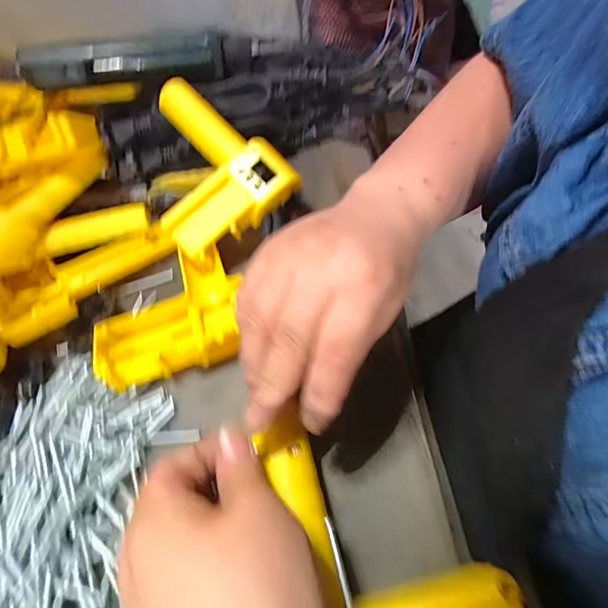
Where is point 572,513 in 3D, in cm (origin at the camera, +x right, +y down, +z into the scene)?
(10.9, 8.5, 15.1)

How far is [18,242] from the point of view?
0.990 feet

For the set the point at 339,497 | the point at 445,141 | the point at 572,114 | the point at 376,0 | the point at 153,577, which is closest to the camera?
the point at 153,577

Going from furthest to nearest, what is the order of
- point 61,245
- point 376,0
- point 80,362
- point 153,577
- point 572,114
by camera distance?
point 376,0 → point 61,245 → point 80,362 → point 572,114 → point 153,577

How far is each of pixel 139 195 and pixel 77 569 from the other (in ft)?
0.986

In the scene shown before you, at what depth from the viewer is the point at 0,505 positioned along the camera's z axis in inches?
9.64

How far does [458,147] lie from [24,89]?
40.5 centimetres

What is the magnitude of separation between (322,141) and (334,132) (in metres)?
0.015

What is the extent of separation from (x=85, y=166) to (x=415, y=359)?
1.114 ft

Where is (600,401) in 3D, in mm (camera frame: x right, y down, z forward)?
(114, 37, 144)

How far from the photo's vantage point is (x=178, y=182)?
369 mm

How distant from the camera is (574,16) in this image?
0.714 ft

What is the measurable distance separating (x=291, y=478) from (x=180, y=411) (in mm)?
110

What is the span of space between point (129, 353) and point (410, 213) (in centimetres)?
22.6

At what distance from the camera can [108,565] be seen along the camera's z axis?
21.1cm

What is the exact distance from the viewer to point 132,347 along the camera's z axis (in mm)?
287

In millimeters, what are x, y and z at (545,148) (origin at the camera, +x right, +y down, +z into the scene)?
(128, -82, 198)

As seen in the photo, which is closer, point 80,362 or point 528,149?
point 528,149

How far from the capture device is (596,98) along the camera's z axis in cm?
17.9

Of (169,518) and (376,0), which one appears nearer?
(169,518)

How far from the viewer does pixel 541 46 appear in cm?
23.6

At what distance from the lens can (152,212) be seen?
1.164 ft

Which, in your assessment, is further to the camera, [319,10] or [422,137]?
[319,10]
